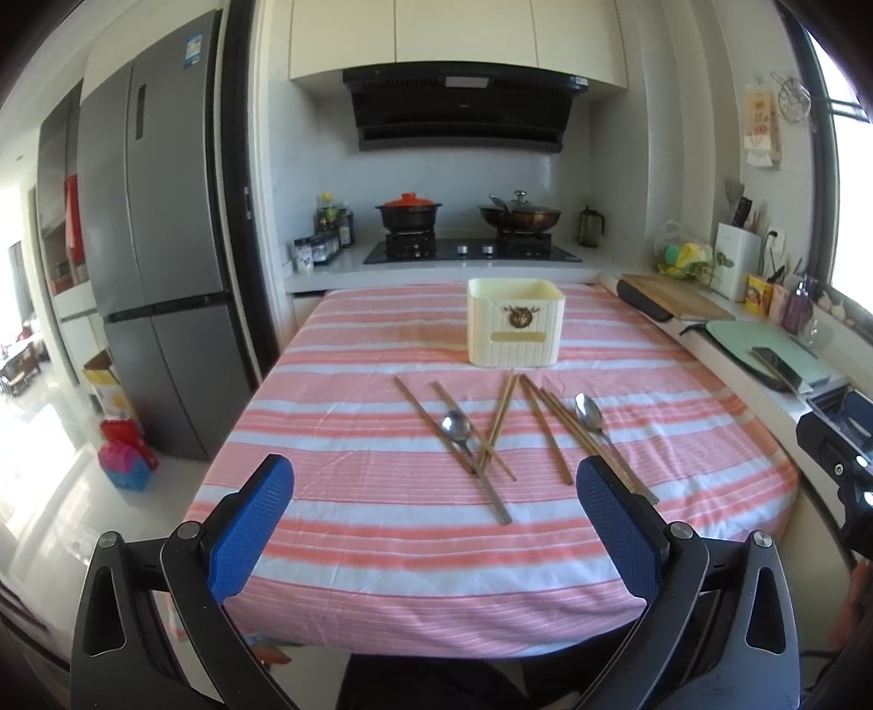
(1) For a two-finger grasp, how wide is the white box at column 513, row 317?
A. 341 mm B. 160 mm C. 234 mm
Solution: B.
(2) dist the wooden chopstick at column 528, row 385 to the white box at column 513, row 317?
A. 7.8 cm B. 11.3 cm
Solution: B.
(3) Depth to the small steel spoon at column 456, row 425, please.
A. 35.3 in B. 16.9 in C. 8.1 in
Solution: B.
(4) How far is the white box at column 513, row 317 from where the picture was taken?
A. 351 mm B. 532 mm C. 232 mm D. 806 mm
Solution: B.
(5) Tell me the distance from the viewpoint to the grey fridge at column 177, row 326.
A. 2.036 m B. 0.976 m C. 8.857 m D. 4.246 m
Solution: B.
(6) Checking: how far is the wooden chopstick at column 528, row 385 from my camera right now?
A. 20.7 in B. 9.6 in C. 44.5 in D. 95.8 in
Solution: A.
